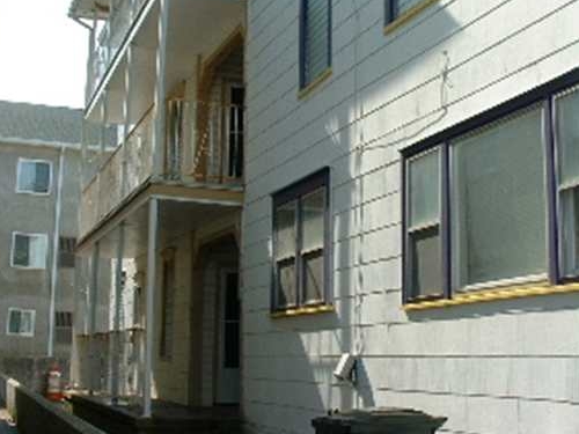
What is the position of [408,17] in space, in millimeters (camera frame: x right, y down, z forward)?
(1075, -1805, 8503)

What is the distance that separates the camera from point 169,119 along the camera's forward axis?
15129 millimetres

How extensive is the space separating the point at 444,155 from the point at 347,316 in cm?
233

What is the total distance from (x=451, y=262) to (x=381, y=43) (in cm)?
258

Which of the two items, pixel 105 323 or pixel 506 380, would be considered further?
pixel 105 323

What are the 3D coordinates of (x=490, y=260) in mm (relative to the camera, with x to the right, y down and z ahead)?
(1527, 335, 7161)

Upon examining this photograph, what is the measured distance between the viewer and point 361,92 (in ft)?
31.2

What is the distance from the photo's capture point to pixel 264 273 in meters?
12.0

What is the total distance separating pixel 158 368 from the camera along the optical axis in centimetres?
1764

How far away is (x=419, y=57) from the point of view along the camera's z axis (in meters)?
8.28

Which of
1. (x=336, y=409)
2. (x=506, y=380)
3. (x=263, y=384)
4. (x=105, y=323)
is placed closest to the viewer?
(x=506, y=380)

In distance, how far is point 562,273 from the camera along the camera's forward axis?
6.18 metres

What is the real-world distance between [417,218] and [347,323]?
1.67 m

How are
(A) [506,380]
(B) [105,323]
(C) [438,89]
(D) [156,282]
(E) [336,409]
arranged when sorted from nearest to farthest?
(A) [506,380] → (C) [438,89] → (E) [336,409] → (D) [156,282] → (B) [105,323]

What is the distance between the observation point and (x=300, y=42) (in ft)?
37.4

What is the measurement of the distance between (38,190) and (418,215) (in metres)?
30.8

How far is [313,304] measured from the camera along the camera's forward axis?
33.8 feet

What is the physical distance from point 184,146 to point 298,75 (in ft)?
9.75

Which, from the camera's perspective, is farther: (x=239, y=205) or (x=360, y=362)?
(x=239, y=205)

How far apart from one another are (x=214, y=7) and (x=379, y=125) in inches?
216

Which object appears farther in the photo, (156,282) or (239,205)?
(156,282)

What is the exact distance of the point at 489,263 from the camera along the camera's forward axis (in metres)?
7.17

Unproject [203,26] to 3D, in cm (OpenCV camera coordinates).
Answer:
(-131, -290, 1432)
